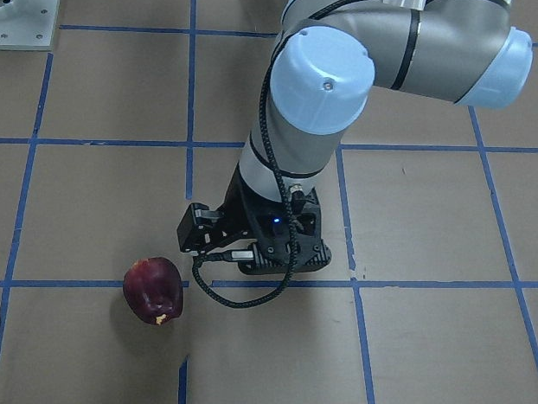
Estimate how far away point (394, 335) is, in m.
0.83
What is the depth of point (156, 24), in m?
1.10
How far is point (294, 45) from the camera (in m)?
0.46
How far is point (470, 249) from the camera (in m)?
0.90
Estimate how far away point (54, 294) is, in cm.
83.5
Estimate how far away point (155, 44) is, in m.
1.07
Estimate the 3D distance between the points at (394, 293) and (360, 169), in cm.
20.8
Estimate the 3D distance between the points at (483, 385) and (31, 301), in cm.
62.1
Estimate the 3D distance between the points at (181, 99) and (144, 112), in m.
0.07
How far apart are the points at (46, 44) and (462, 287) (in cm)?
78.7
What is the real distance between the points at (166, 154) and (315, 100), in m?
0.53
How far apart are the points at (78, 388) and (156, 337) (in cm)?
11.7
